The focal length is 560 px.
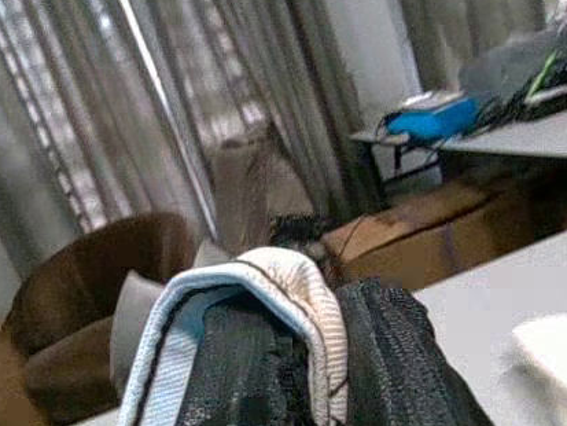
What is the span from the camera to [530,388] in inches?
15.92

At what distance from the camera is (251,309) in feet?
0.251

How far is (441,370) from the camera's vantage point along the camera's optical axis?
0.069 metres

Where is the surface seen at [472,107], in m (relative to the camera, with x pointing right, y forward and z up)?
(0.486, 1.452, 0.268)

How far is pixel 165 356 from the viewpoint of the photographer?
0.265 ft

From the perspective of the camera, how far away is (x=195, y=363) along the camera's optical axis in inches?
2.76

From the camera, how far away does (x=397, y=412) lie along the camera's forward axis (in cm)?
6.2

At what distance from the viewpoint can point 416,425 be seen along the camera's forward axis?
2.38 inches

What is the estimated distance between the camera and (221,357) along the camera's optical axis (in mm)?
69

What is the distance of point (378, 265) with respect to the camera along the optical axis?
134.1cm
